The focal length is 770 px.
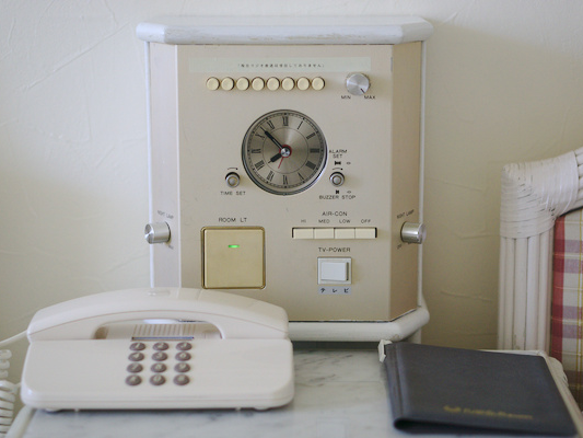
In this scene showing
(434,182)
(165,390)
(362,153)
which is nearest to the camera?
(165,390)

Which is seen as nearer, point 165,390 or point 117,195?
point 165,390

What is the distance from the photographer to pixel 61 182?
1.26 meters

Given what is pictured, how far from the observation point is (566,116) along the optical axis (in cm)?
123

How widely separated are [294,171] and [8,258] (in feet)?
1.76

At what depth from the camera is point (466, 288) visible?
4.27 ft

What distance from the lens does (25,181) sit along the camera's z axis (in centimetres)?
126

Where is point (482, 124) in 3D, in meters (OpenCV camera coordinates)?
(0.31, -0.15, 1.24)

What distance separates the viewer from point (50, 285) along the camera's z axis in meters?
1.29

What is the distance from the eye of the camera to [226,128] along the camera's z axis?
1.06 m

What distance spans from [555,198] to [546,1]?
324 mm

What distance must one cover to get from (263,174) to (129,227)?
0.31 metres

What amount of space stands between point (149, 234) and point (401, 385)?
416 millimetres

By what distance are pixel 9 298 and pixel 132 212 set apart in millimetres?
257

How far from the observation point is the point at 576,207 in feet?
3.63

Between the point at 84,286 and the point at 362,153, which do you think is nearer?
the point at 362,153

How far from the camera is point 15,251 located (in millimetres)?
1277

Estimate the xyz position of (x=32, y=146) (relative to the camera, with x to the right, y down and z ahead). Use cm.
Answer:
(-42, -12, 124)

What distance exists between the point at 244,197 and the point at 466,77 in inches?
16.6

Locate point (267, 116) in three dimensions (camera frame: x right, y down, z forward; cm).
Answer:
(-3, -14, 106)

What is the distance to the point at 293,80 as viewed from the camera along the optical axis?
1.04 m

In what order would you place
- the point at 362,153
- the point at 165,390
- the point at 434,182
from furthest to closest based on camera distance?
the point at 434,182, the point at 362,153, the point at 165,390

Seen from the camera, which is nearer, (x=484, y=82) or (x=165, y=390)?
(x=165, y=390)
